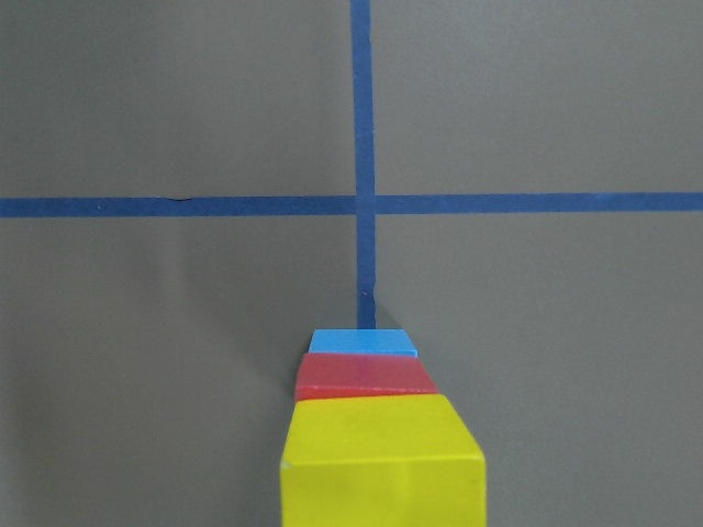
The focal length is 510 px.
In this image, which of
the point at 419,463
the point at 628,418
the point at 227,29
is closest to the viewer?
the point at 419,463

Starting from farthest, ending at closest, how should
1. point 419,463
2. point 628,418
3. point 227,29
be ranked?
point 628,418
point 227,29
point 419,463

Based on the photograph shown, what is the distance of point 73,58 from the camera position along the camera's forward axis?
257 mm

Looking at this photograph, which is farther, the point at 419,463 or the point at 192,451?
the point at 192,451

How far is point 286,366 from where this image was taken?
0.273 m

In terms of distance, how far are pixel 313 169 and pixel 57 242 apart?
138 mm

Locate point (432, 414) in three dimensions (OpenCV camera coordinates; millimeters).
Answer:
(26, 47, 162)

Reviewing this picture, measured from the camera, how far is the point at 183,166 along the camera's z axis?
0.863 feet

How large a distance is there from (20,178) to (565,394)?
1.016 ft

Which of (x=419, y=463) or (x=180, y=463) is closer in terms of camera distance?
(x=419, y=463)

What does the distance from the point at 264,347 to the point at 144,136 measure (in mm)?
125

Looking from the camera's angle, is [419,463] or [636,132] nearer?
[419,463]

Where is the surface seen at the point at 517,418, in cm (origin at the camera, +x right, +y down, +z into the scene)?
(9.1, 8.4, 27.9)

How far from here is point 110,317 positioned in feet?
0.880

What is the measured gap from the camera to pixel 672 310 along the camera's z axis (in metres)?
0.277

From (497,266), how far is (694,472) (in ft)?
0.541

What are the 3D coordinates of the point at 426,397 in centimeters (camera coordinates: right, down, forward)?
(2.6, 4.5, 17.5)

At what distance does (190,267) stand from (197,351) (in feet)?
0.148

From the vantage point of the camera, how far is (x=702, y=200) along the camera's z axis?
273 mm

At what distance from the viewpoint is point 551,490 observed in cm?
28.3

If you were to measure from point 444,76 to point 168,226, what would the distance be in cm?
16.3

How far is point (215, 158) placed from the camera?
263mm

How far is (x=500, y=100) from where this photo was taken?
0.871ft
